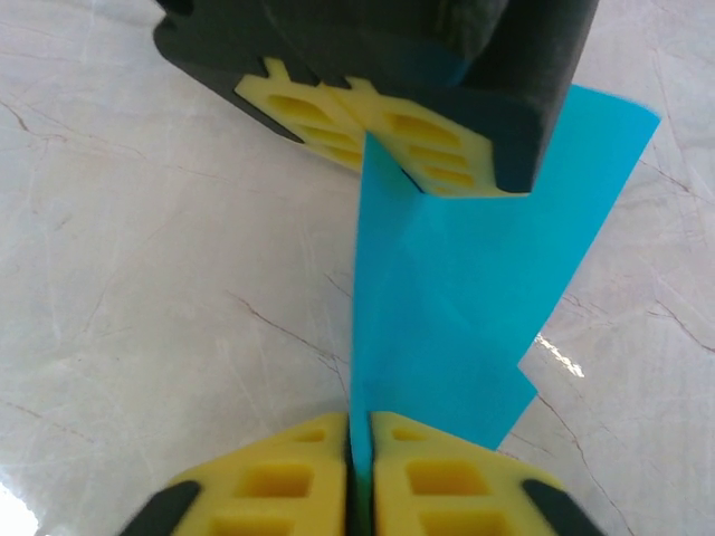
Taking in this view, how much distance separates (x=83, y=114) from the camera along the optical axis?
0.363 ft

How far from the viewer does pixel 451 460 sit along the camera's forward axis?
6.9cm

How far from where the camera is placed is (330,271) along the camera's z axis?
11.1 cm

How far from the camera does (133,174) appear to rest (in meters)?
0.109

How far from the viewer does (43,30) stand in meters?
0.116

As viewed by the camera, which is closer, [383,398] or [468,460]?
[468,460]

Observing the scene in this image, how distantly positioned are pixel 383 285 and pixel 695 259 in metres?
0.103

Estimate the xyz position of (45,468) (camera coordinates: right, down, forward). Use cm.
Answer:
(-6.1, 4.0, 8.7)

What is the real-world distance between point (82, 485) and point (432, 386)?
0.254 ft

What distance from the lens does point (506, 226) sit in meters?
0.124

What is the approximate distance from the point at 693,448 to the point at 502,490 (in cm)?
9.1

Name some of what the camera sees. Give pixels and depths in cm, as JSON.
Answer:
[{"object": "paper", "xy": [469, 290], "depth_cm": 11.5}]

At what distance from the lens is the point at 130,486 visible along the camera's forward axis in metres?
0.089

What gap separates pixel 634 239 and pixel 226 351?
0.123m

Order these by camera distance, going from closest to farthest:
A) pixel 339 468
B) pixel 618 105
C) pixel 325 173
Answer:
pixel 339 468 < pixel 325 173 < pixel 618 105

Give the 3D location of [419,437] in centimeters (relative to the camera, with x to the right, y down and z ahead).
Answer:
(1.2, 3.0, 7.7)

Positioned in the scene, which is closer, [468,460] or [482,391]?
[468,460]

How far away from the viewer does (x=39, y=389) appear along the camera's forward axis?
0.297 feet
